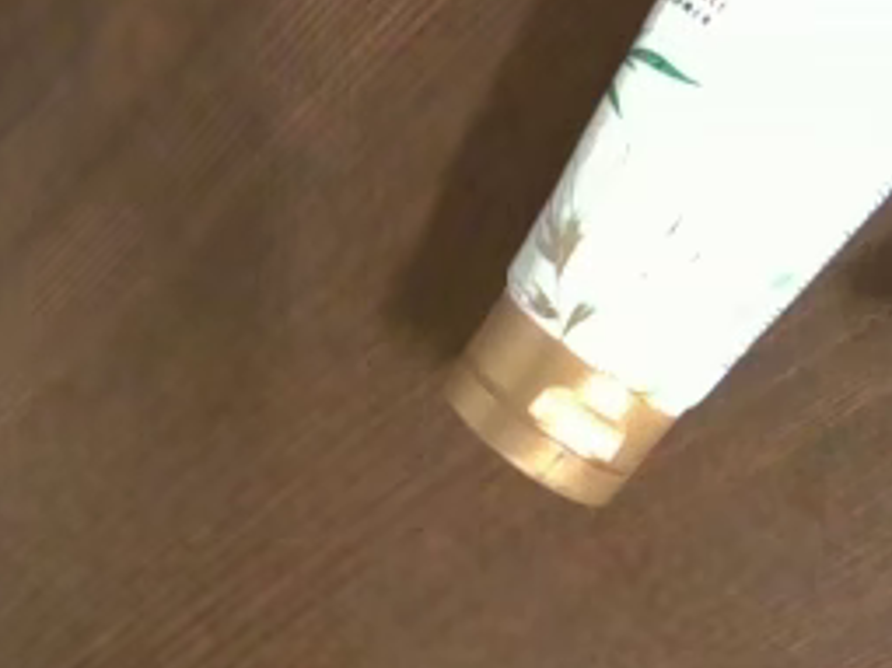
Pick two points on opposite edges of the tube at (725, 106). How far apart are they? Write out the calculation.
True size ≈ 5.8 cm
Opposite edges: (633, 47), (877, 205)
Size in pixels = √((877 − 633)² + (205 − 47)²) = 291 px
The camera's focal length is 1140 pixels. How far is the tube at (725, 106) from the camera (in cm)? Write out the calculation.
Distance = focal length × true size ÷ size in pixels = 1140 × 5.8 ÷ 291 = 22.7 cm
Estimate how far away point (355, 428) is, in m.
0.310
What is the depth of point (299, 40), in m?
0.302
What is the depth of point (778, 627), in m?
0.272
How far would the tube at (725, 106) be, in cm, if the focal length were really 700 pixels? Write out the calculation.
Distance = focal length × true size ÷ size in pixels = 700 × 5.8 ÷ 291 = 14.0 cm
